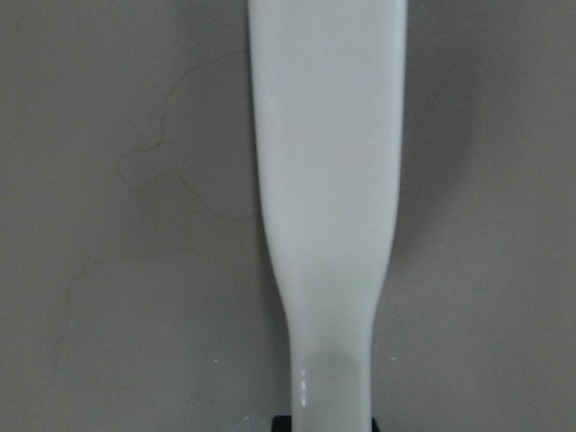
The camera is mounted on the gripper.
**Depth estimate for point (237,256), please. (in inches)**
7.6 in.

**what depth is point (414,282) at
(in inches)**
7.7 in.

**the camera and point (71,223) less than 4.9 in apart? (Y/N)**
N.

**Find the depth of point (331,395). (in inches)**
5.6 in.

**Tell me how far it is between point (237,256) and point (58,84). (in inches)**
4.1 in.

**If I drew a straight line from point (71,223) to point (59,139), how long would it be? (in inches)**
1.5 in.

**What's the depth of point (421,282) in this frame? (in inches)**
7.7 in.

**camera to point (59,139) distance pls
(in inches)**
7.0 in.

